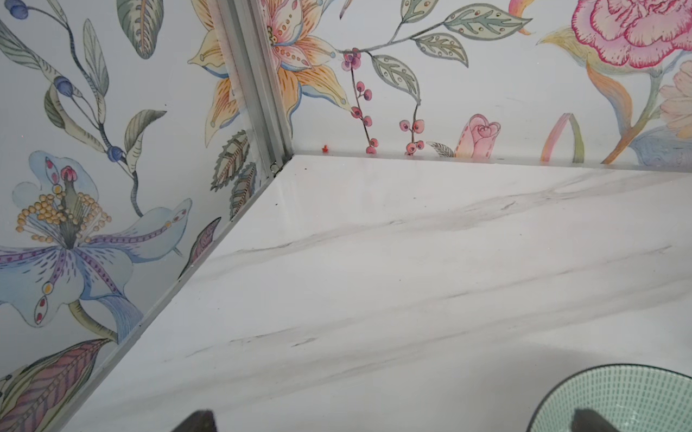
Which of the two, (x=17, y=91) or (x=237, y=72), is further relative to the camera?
(x=237, y=72)

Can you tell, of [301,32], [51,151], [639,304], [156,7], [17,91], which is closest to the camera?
[639,304]

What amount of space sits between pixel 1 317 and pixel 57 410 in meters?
0.084

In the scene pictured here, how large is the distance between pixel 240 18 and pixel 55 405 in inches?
15.28

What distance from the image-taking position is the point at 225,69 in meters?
0.460

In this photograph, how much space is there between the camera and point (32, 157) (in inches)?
11.27

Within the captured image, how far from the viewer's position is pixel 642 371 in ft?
0.474

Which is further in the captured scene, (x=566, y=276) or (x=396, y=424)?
(x=566, y=276)

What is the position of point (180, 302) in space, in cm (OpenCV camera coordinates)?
(-12.9, 6.5, 31.1)

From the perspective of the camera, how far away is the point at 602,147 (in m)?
0.410

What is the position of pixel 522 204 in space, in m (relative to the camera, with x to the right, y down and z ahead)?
(0.178, -0.011, 0.345)

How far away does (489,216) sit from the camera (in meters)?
0.339

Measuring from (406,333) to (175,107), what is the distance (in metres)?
0.313

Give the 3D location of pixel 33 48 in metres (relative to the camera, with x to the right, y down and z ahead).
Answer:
(-0.209, -0.106, 0.283)

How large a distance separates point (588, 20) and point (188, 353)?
46.8cm

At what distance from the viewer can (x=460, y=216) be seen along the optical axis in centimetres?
34.6

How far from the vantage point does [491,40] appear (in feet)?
1.300

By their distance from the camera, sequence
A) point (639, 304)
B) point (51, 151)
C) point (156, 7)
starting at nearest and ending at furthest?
point (639, 304), point (51, 151), point (156, 7)

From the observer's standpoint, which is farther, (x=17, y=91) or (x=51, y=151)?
(x=51, y=151)

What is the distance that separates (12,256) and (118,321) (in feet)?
0.326

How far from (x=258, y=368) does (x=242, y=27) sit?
1.195 ft

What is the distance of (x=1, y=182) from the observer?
0.271 m

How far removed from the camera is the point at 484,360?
22.4cm
